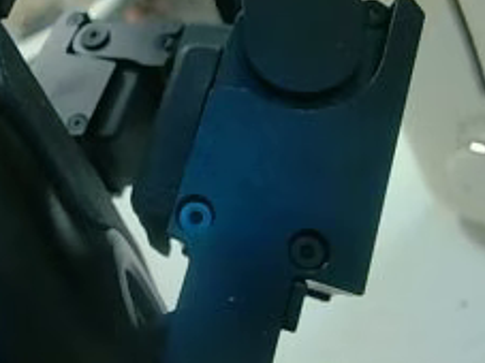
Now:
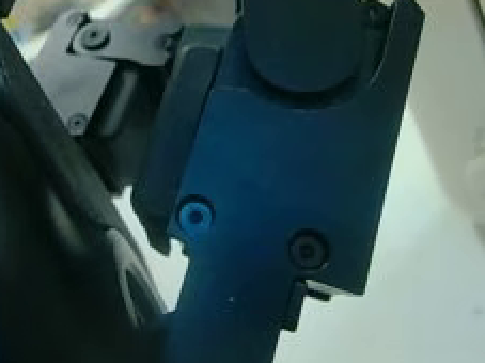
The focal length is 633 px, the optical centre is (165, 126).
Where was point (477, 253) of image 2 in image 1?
[463, 246]
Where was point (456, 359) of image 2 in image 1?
[444, 353]
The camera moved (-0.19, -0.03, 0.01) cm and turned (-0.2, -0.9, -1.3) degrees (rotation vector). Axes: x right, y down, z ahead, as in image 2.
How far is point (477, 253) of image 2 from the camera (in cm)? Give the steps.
Match in image 1: (463, 246)
Lens distortion: small
Without the rotation = (463, 246) rotated by (0.2, 0.9, 1.3) degrees = (472, 251)
Shift in x = 472 - 477 = -5 px, too small to triangulate
Depth ≈ 26.1 cm
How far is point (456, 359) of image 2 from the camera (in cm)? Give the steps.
Match in image 1: (444, 353)
Lens distortion: small
Without the rotation = (444, 353) rotated by (0.2, 0.9, 1.3) degrees = (450, 359)
Shift in x = 450 - 456 = -6 px, too small to triangulate
Depth ≈ 22.5 cm
